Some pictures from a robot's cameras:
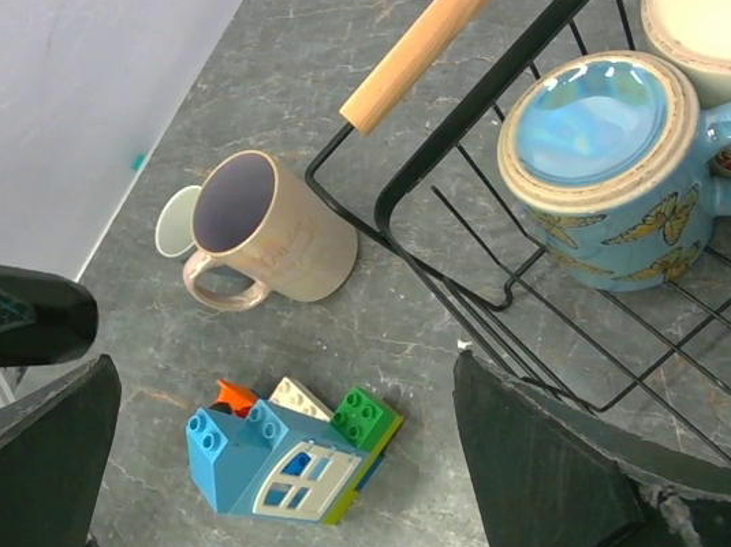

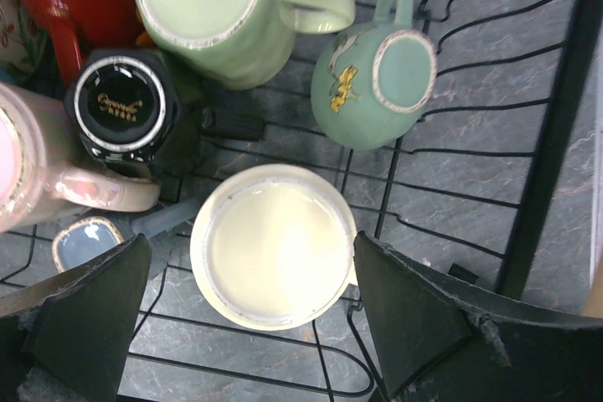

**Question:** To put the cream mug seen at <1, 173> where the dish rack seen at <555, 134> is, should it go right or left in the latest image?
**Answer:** Right.

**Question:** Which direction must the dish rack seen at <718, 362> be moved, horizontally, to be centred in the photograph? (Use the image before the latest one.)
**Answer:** Left.

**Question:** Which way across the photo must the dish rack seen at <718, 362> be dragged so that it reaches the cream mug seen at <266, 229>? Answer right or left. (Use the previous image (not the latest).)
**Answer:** Left.

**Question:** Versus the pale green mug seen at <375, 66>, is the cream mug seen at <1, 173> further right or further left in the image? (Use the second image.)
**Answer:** Left.

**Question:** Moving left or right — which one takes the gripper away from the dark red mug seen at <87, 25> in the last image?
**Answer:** Right.

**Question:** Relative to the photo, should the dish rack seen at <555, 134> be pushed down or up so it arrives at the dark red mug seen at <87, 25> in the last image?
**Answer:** Up.

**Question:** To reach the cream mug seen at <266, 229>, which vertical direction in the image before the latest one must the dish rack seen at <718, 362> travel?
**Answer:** Up.

